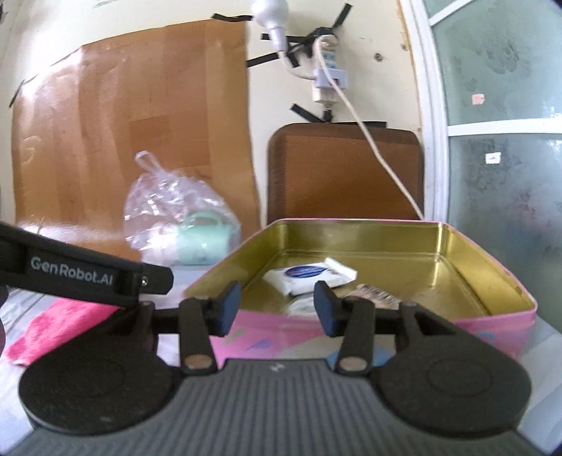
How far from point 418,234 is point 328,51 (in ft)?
1.212

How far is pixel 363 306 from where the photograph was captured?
0.090 meters

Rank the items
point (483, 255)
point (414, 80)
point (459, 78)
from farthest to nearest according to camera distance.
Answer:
1. point (414, 80)
2. point (459, 78)
3. point (483, 255)

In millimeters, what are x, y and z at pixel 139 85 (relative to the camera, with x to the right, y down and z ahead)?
(-288, -305, 403)

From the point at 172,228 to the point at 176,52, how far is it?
35.7cm

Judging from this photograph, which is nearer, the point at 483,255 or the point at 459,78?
the point at 483,255

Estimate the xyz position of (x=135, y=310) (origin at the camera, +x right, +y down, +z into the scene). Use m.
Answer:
(-0.053, 0.027, 0.080)

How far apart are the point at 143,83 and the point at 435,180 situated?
0.644 m

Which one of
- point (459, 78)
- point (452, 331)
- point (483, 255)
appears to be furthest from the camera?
point (459, 78)

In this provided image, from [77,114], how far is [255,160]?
42.9 centimetres

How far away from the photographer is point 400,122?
47.5 cm

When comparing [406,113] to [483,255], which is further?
[406,113]

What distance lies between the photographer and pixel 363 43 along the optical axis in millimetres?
420

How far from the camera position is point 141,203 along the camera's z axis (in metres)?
0.418

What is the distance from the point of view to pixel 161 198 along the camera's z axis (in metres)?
0.424

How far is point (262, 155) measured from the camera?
48.4cm

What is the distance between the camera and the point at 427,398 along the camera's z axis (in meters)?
0.043

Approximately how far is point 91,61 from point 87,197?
321mm

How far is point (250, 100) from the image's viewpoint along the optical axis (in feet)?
1.481

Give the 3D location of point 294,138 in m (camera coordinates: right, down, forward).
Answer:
(0.022, -0.182, 0.460)

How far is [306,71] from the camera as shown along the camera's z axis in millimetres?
435

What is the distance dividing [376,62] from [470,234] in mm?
409
